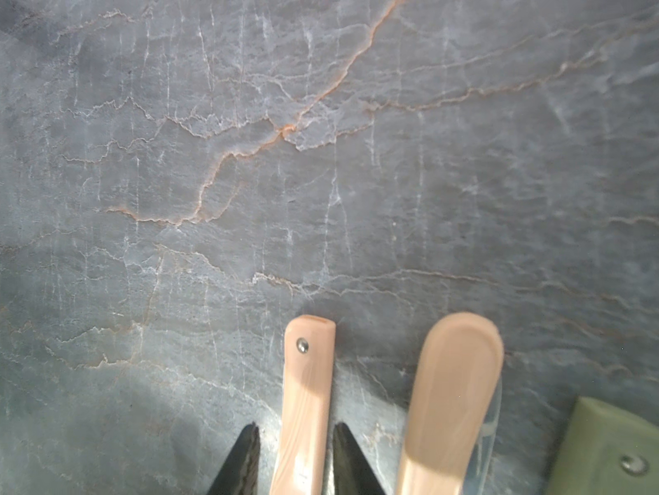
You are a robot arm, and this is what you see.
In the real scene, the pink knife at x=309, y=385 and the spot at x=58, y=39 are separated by 11.8 inches, point to point.
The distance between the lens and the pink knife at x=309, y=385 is 4.5 inches.
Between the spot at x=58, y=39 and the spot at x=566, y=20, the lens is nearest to the spot at x=566, y=20.
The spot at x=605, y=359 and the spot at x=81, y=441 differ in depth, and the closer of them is the spot at x=605, y=359.
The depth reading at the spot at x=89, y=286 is 6.8 inches.
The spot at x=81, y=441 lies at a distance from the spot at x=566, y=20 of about 12.8 inches.
